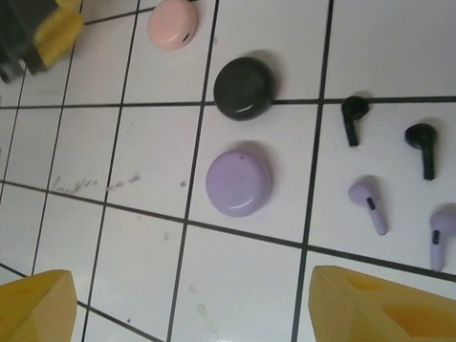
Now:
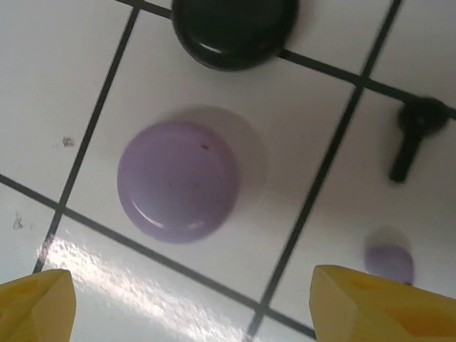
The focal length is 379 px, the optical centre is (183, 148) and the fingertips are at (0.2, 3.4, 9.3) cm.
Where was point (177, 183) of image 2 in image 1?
[233, 180]
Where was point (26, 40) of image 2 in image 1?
[155, 139]
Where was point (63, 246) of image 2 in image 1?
[190, 242]
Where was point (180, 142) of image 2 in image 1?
[230, 160]
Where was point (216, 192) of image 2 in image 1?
[255, 179]
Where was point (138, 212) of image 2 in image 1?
[221, 205]
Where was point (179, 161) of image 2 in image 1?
[232, 170]
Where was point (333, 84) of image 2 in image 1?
[306, 108]
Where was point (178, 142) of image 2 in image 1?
[229, 160]
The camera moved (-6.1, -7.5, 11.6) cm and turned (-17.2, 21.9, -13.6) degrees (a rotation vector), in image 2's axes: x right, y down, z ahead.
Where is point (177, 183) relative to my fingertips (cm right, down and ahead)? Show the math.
In image 1: (233, 180)
Lens distortion: small
Without the rotation = (233, 180) rotated by (17.2, -21.9, 13.6) degrees = (90, 57)
Shift in y = 57 - 183 = -126 px
Pixels from centre = 57 - 148 = -91 px
Depth = (focal length * move down - pixels from centre * move ahead) / shift = (379 * (-7.5) - (-91) * 11.6) / (-126) = (-2842.5 - (-1055.6)) / (-126) = -1786.9 / (-126) = 14.2 cm
Right of the camera = (x - centre x) * depth / focal length = (177 - 183) * 14.2 / 379 = -0.2 cm
Down from the camera = (y - centre y) * depth / focal length = (183 - 148) * 14.2 / 379 = 1.3 cm
From the fingertips = (right, down, depth) - fingertips = (-0.2, 1.3, 14.2) - (0.2, 3.4, 9.3) = (-0.4, -2.1, 4.9) cm
If I closed now, would that point be between the fingertips? no
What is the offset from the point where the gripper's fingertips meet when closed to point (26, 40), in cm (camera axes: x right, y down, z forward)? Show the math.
In image 1: (155, 139)
Lens distortion: small
Without the rotation = (155, 139) rotated by (17.2, -21.9, 13.6) degrees = (9, -15)
Shift in y = -15 - 40 = -55 px
Pixels from centre = -15 - 148 = -163 px
Depth = (focal length * move down - pixels from centre * move ahead) / shift = (379 * (-7.5) - (-163) * 11.6) / (-55) = (-2842.5 - (-1890.8)) / (-55) = -951.7 / (-55) = 17.3 cm
Right of the camera = (x - centre x) * depth / focal length = (26 - 183) * 17.3 / 379 = -7.2 cm
Down from the camera = (y - centre y) * depth / focal length = (40 - 148) * 17.3 / 379 = -4.9 cm
From the fingertips = (right, down, depth) - fingertips = (-7.2, -4.9, 17.3) - (0.2, 3.4, 9.3) = (-7.4, -8.3, 8.0) cm
If I closed now, would that point be between the fingertips? no
